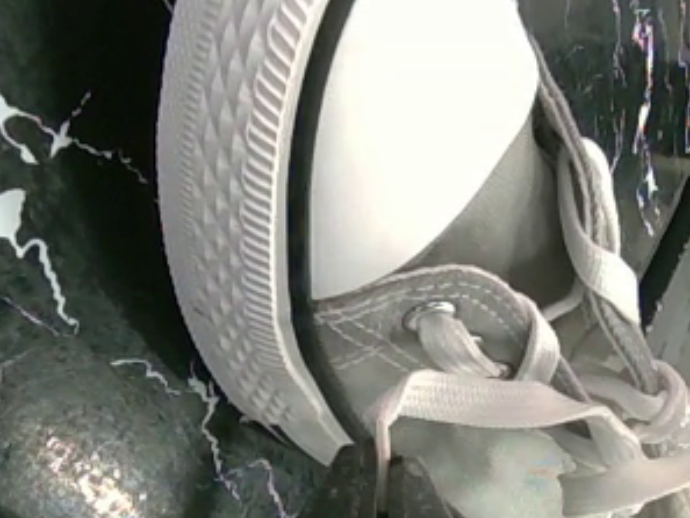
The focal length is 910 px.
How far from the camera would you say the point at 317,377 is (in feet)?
0.54

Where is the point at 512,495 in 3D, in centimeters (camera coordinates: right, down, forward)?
(4.1, 5.8, 21.4)

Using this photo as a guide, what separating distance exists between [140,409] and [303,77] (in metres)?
0.07

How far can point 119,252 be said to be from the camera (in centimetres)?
15.8

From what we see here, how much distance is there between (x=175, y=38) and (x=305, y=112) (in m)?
0.02

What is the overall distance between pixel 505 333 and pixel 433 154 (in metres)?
0.04

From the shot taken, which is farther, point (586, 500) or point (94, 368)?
point (586, 500)

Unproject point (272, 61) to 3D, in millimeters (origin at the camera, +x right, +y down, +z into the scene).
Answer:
(-10, -27, 128)

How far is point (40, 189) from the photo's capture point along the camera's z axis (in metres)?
0.14

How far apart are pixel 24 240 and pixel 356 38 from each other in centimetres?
5.9

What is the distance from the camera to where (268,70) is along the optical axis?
0.422 feet

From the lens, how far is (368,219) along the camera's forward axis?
149mm

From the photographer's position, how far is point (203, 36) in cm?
13.2

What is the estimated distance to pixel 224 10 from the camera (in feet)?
0.42

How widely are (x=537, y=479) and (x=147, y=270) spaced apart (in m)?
0.11

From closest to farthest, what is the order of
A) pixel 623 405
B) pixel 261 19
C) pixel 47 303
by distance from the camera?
pixel 261 19 → pixel 47 303 → pixel 623 405

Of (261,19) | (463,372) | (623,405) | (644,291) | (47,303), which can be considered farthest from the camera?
(644,291)

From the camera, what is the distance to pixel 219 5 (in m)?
0.13

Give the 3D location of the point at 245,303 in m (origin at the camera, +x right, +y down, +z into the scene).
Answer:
(-0.016, 0.007, 0.149)

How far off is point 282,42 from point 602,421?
0.379 feet

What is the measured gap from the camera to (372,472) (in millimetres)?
132

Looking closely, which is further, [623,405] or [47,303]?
[623,405]
